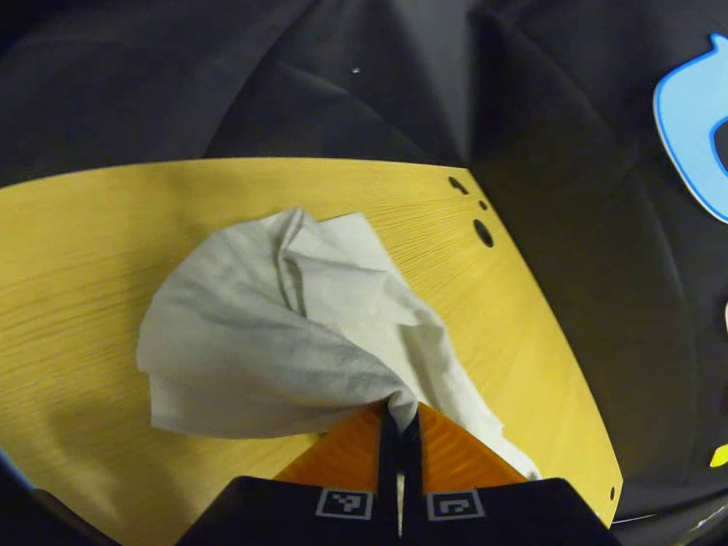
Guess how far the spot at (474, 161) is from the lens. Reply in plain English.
The spot at (474, 161) appears at a camera distance of 590mm.

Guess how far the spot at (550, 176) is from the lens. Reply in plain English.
The spot at (550, 176) appears at a camera distance of 472mm.

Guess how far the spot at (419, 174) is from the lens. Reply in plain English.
The spot at (419, 174) appears at a camera distance of 428mm.

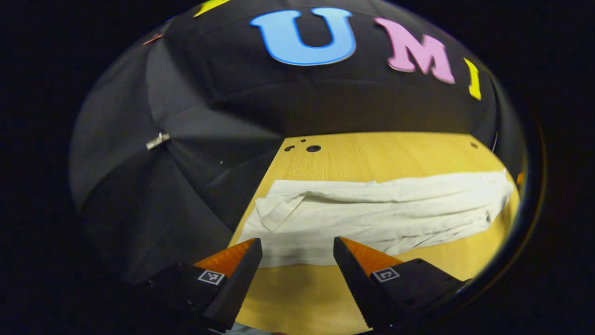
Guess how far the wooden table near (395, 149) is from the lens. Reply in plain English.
The wooden table near (395, 149) appears at a camera distance of 493mm.

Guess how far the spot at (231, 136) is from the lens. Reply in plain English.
The spot at (231, 136) appears at a camera distance of 599mm.

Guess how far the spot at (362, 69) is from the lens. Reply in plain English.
The spot at (362, 69) appears at a camera distance of 376mm.

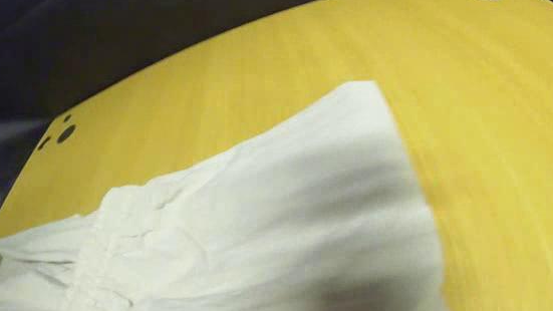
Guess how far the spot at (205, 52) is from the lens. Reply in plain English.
The spot at (205, 52) appears at a camera distance of 556mm.

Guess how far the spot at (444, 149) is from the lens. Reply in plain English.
The spot at (444, 149) appears at a camera distance of 241mm.

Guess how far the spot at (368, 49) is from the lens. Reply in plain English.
The spot at (368, 49) appears at a camera distance of 385mm.

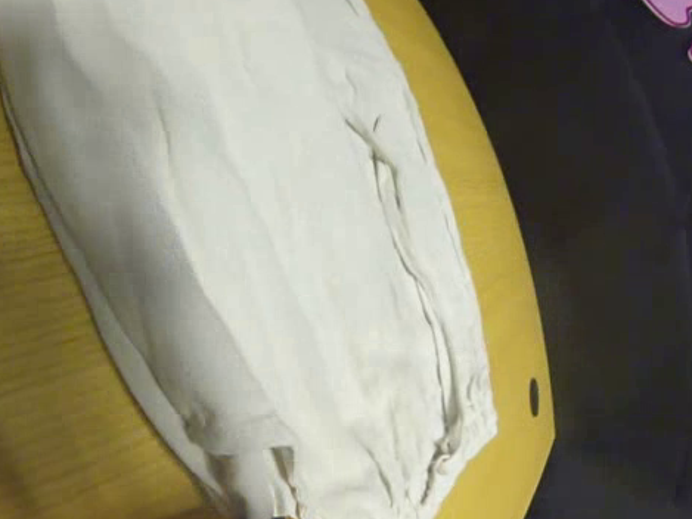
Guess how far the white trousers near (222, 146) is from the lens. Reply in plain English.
The white trousers near (222, 146) appears at a camera distance of 159mm.

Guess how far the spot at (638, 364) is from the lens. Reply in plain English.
The spot at (638, 364) appears at a camera distance of 569mm.

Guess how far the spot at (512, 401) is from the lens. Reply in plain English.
The spot at (512, 401) appears at a camera distance of 451mm.

